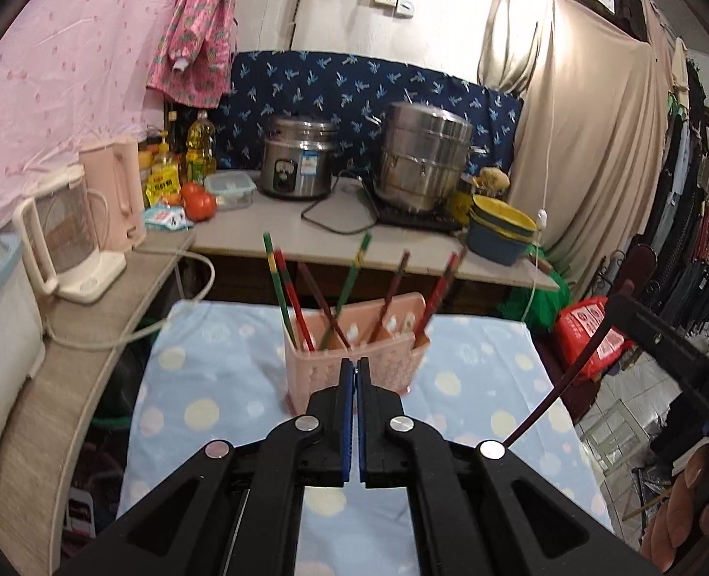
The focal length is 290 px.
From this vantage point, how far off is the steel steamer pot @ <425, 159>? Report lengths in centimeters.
74.2 cm, roughly.

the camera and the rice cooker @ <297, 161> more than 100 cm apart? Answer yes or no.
No.

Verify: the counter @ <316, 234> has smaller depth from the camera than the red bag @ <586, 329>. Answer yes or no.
Yes.

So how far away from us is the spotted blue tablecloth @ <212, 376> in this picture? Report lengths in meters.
0.389 m.

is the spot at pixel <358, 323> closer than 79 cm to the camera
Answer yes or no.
Yes.

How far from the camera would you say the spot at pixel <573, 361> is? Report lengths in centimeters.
Depth: 83.2 cm.

